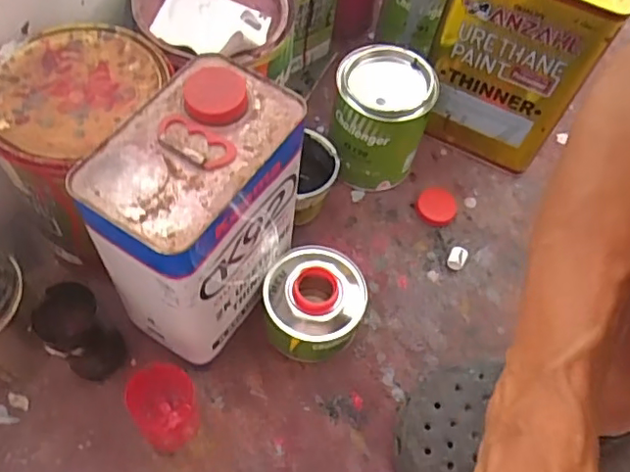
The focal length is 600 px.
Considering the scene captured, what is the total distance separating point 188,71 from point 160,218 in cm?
13.7

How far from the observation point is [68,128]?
0.48 meters

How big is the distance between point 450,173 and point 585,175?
1.382 feet

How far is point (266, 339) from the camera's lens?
61.3 centimetres

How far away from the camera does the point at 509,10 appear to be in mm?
584

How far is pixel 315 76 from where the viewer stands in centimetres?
82.0

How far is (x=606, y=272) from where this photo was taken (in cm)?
32.6

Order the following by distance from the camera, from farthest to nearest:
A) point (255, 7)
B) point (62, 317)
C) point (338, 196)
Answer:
point (338, 196)
point (255, 7)
point (62, 317)

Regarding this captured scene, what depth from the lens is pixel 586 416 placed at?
303 millimetres

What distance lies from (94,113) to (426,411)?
39.8 centimetres

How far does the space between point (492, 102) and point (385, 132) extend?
0.15 m

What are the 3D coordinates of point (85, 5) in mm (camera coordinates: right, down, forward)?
(-225, -227, 577)

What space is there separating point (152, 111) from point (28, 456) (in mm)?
346

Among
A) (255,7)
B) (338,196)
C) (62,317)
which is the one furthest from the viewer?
(338,196)

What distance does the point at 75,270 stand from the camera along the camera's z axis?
61.9 centimetres

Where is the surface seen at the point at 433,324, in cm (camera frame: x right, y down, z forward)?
(12.7, 9.5, 64.3)

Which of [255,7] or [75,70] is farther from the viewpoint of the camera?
[255,7]

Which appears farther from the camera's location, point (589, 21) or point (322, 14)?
point (322, 14)

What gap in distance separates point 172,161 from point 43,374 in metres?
0.30

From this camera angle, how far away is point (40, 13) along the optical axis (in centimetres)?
53.9

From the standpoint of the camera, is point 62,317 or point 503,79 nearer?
point 62,317

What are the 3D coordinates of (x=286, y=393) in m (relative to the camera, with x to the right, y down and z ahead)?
(-0.028, 0.157, 0.593)

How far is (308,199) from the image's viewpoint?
626 millimetres
